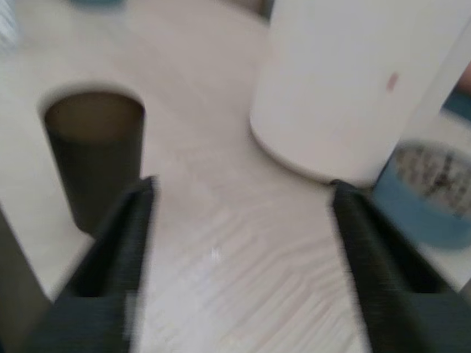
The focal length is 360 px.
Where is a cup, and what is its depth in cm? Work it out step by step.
Position in the image: (95, 155)
Endpoints: (59, 172), (141, 147)
Size in the image = √((141 - 59)² + (172 - 147)²) = 86 px
Actual size ≈ 6.5 cm
Depth = focal length · actual size / size in the image = 360 · 6.5 / 86 = 27.2 cm
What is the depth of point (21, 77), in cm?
53.4
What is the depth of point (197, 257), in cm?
32.6
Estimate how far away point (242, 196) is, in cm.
40.0
